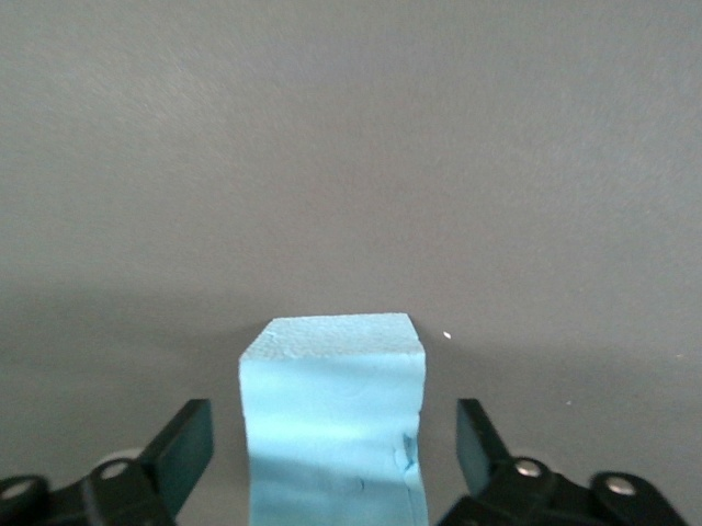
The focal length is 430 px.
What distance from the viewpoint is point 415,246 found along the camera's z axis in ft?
0.619

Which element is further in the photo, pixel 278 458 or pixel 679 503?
pixel 679 503

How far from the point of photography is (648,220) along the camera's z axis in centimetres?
18.8

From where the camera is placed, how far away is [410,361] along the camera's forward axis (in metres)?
0.143

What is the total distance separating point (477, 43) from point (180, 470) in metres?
0.196

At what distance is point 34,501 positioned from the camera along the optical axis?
0.095 meters

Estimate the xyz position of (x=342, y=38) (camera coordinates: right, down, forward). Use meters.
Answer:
(-0.005, -0.096, 0.180)

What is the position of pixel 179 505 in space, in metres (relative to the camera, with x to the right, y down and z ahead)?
(-0.051, 0.071, 0.124)

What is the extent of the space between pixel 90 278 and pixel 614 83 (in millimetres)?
247

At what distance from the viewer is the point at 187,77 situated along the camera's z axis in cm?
18.1

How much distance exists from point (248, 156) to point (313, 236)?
0.045m

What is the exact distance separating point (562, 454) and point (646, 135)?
0.150 m

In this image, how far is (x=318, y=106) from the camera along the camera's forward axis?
0.183 meters

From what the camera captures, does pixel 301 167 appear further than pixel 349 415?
Yes

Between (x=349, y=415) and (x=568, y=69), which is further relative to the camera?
(x=568, y=69)

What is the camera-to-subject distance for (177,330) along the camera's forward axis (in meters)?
0.192

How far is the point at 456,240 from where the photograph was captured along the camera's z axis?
18.8 centimetres

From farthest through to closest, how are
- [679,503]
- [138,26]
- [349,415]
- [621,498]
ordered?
[679,503] > [138,26] > [349,415] > [621,498]

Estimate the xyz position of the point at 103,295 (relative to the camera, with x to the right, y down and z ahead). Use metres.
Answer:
(-0.113, 0.014, 0.190)

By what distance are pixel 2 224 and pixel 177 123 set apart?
0.091m

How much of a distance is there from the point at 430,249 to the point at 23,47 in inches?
7.69

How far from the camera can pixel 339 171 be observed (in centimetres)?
18.5

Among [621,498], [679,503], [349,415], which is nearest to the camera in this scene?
[621,498]
